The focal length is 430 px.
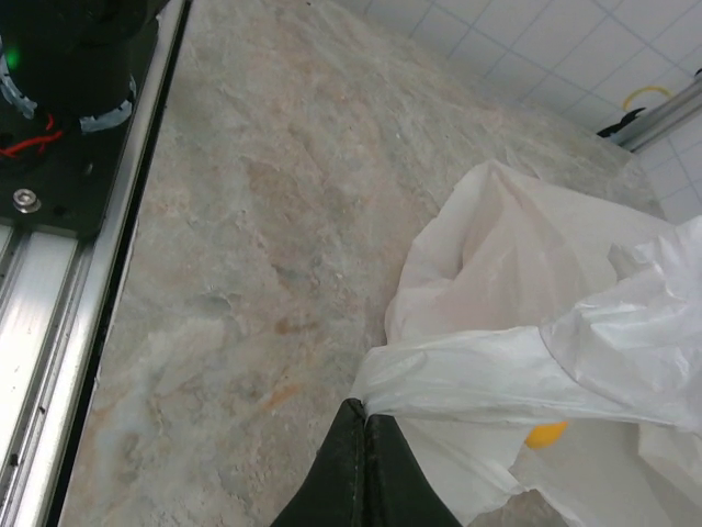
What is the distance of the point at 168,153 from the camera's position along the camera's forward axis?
0.292m

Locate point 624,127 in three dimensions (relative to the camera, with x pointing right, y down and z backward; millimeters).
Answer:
(473, -239, -746)

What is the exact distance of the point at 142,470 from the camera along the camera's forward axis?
20.6 cm

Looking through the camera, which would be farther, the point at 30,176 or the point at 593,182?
the point at 593,182

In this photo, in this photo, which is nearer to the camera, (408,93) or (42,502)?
(42,502)

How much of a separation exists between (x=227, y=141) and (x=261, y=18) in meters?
0.166

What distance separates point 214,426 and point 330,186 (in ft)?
0.657

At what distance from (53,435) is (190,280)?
102 mm

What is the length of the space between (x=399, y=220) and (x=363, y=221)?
0.124 feet

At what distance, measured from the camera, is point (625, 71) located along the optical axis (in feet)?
2.117

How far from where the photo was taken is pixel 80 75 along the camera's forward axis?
0.741 ft

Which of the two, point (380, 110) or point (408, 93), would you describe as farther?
point (408, 93)

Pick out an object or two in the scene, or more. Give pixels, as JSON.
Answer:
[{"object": "film", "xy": [494, 373]}]

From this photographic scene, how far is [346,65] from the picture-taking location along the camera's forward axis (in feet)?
1.428

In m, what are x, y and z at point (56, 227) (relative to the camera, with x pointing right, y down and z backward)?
(-0.161, -0.020, -0.229)

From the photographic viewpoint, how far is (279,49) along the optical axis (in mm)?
397

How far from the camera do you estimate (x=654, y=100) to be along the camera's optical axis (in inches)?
27.38

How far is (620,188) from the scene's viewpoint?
0.626 metres
